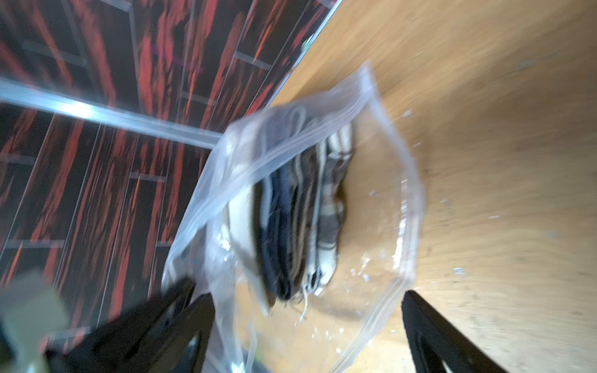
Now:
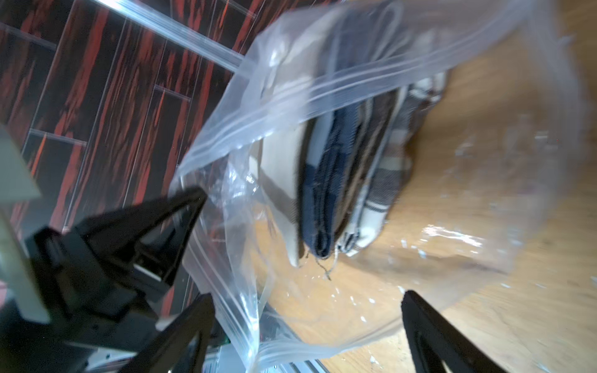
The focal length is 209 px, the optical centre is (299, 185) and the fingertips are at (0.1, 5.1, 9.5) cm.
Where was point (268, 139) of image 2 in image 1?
[232, 209]
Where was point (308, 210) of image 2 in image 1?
[267, 264]
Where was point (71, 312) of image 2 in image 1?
out of view
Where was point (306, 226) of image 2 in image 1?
[269, 276]
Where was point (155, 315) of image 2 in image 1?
out of view
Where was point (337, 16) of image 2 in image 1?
[262, 122]
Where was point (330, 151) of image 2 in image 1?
[274, 214]
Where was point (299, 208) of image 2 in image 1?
[260, 263]
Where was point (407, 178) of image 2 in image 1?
[343, 218]
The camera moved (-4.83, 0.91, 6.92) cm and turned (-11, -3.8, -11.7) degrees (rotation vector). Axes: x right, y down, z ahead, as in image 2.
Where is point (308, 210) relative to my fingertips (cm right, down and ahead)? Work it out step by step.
In image 1: (267, 264)
Lens distortion: small
Without the rotation = (267, 264) rotated by (11, 3.8, 11.7) degrees = (272, 214)
Disparity in x = 272 - 308 = -36 px
Pixels from centre = 272 - 299 = -27 px
Depth = (focal length * move right - pixels from centre * move ahead) / disparity = (209 * (-4.83) - (-27) * 6.92) / (-36) = (-1009.47 - (-186.84)) / (-36) = -822.63 / (-36) = 22.9 cm
Right of the camera ~ 0.9 cm
Down from the camera ~ 2.6 cm
Offset = (right, down, depth) - fingertips = (0.9, 2.6, 22.9) - (0.1, 5.1, 9.5) = (0.8, -2.5, 13.4) cm
Is that point where the fingertips would close? no
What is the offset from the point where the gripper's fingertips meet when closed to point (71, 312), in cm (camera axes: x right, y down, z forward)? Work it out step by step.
In image 1: out of view, so can't triangulate
Depth by eye ~ 11.9 cm
Right of the camera ~ -13.0 cm
Down from the camera ~ 6.8 cm
Offset = (right, down, depth) - fingertips = (-13.0, 6.8, 11.9) - (0.1, 5.1, 9.5) = (-13.1, 1.7, 2.4) cm
Is that point where the fingertips would close? no
